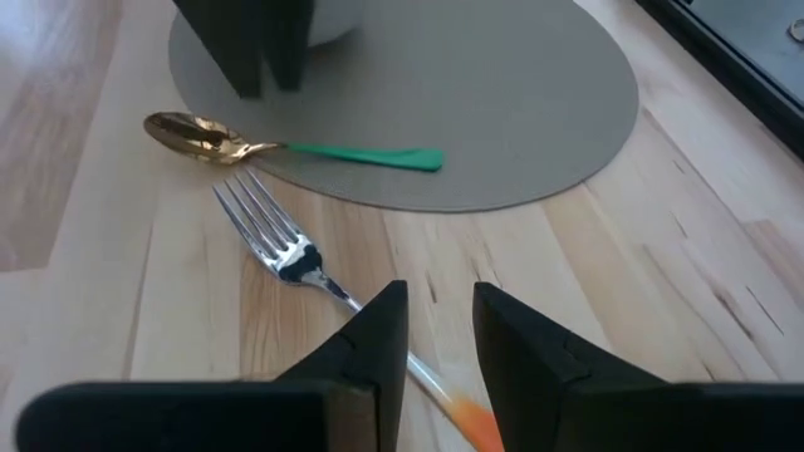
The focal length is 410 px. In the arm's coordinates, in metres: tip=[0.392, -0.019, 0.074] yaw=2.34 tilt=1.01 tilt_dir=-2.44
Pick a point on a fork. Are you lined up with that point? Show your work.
Fork: pixel (283, 245)
Going straight down, the gripper lands at: (406, 395)
Offset right in the picture ≈ -0.065 m
Offset up in the picture ≈ 0.071 m
Picture right, in the arm's axes = (cos(yaw), sin(yaw)) = (cos(2.34), sin(2.34)) = (-0.696, 0.718)
Picture up, in the arm's axes = (-sin(yaw), cos(yaw)) = (-0.718, -0.696)
Move = offset right × picture right + offset up × picture up = -0.065 × (-0.696, 0.718) + 0.071 × (-0.718, -0.696) = (-0.006, -0.096) m
Goal = tip + move = (0.392, -0.019) + (-0.006, -0.096) = (0.386, -0.115) m
Length of the move = √((-0.006)² + (-0.096)²) = 0.096 m
Lined up (within 0.02 m)? 0.096 ≥ 0.02, so no
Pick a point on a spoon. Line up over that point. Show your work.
Spoon: pixel (283, 145)
Going straight down, the gripper lands at: (406, 395)
Offset right in the picture ≈ -0.078 m
Offset up in the picture ≈ 0.145 m
Picture right, in the arm's axes = (cos(yaw), sin(yaw)) = (cos(2.34), sin(2.34)) = (-0.696, 0.718)
Picture up, in the arm's axes = (-sin(yaw), cos(yaw)) = (-0.718, -0.696)
Move = offset right × picture right + offset up × picture up = -0.078 × (-0.696, 0.718) + 0.145 × (-0.718, -0.696) = (-0.050, -0.157) m
Goal = tip + move = (0.392, -0.019) + (-0.050, -0.157) = (0.342, -0.176) m
Length of the move = √((-0.050)² + (-0.157)²) = 0.165 m
Lined up to begin with (within 0.02 m)? 0.165 ≥ 0.02, so no
